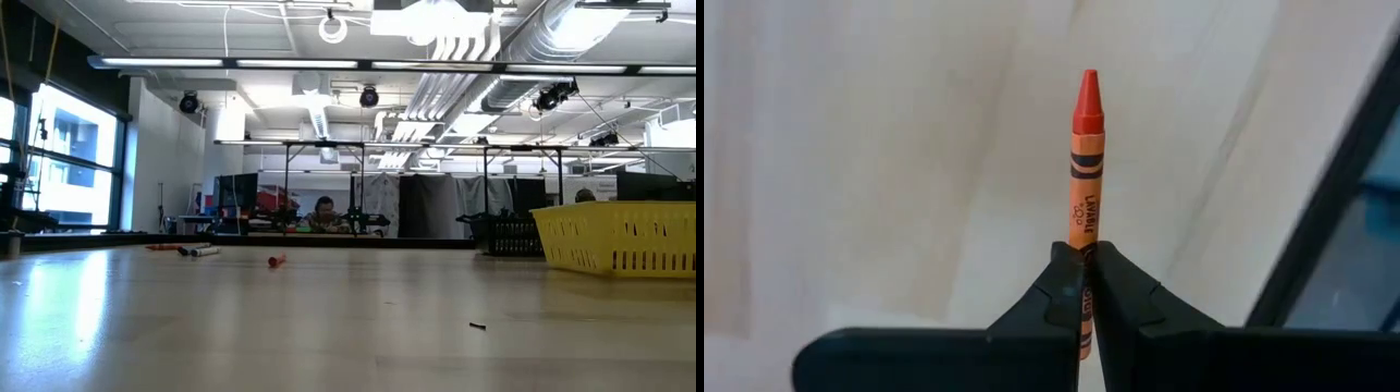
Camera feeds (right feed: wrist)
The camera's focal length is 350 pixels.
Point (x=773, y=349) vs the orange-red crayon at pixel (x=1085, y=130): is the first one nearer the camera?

Nope

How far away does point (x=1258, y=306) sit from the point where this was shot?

Roughly 17.1 centimetres

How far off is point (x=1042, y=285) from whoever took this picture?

Roughly 7.4 centimetres

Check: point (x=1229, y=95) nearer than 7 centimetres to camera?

Nope

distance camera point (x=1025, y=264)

Roughly 14.6 centimetres

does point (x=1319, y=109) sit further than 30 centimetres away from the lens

Nope

